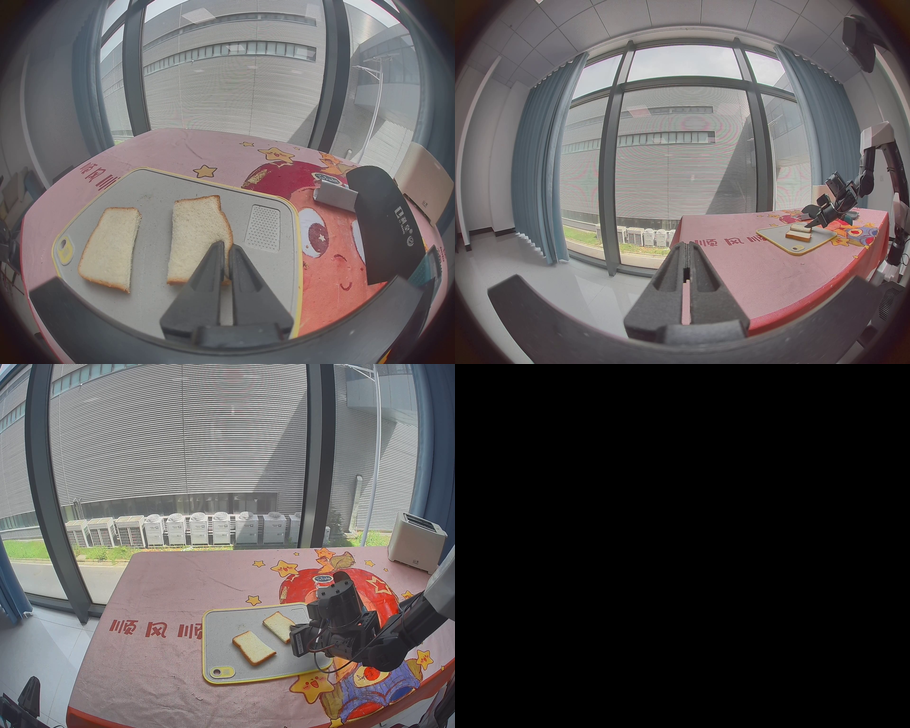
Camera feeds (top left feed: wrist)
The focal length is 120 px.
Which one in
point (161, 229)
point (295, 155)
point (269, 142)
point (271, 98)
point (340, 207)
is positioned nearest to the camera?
point (161, 229)

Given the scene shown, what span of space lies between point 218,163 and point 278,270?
177mm

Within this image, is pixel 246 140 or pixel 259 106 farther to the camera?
pixel 259 106

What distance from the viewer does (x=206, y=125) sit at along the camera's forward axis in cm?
85.2

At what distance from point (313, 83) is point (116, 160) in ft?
2.949

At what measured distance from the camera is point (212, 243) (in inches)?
3.45

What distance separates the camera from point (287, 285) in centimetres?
6.7

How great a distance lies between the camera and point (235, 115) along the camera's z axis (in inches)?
29.08

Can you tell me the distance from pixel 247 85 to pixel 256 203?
761mm

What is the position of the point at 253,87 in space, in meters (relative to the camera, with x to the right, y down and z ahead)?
(0.152, -0.549, 0.601)

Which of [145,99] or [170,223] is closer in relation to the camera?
[170,223]

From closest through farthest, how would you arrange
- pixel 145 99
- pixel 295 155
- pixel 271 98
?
1. pixel 295 155
2. pixel 271 98
3. pixel 145 99

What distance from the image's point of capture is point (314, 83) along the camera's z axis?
458mm

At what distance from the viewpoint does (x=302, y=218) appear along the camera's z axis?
0.398 ft

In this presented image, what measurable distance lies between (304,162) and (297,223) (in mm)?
174

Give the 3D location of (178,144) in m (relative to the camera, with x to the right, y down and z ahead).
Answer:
(-0.125, -0.096, 0.290)

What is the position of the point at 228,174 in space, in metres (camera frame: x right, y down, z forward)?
(0.002, -0.011, 0.184)

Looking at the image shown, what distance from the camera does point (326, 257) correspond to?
84mm

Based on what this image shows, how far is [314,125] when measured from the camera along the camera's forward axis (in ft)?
1.909

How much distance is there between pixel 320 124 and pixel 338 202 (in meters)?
0.597

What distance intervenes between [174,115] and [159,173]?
954mm

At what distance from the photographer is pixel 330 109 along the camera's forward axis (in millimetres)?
394

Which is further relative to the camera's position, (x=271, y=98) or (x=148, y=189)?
(x=271, y=98)
